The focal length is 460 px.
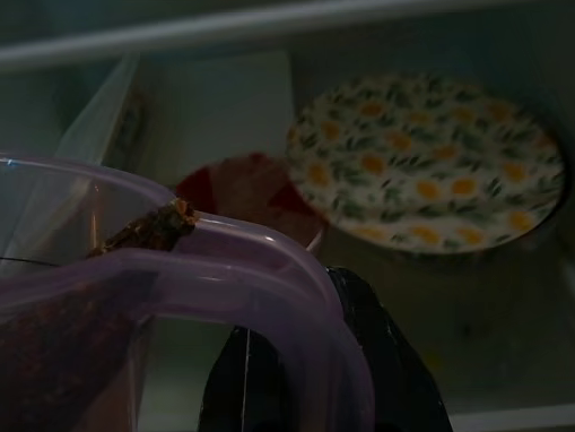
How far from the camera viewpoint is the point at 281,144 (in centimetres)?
37.3

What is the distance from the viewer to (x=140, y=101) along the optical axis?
16.65 inches

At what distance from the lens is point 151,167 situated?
37.0 centimetres

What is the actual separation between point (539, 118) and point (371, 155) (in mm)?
123

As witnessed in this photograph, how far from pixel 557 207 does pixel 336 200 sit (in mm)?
134

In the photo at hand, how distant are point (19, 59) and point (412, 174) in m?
0.24

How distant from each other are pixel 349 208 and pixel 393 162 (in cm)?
5.4

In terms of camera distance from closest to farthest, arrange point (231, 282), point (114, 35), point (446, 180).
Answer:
1. point (231, 282)
2. point (114, 35)
3. point (446, 180)

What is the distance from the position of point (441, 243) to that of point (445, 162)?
0.07 metres

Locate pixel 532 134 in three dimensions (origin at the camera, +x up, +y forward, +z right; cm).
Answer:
(5.8, 32.7, 17.1)

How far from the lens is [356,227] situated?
0.29m

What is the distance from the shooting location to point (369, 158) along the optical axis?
332 millimetres

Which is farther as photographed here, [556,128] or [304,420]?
[556,128]

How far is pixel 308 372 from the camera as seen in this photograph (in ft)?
0.23

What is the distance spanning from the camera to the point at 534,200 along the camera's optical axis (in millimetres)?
291

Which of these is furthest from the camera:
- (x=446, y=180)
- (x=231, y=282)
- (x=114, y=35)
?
(x=446, y=180)

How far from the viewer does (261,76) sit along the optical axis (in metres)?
0.45

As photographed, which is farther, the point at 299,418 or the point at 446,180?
the point at 446,180

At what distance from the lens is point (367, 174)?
32.2 centimetres

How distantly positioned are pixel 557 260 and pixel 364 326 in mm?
323

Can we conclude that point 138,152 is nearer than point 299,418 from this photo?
No

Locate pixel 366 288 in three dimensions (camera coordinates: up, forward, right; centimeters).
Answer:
(-1.3, 8.1, 1.4)

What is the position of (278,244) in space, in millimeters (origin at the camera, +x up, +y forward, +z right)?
(-5, 79, -2)
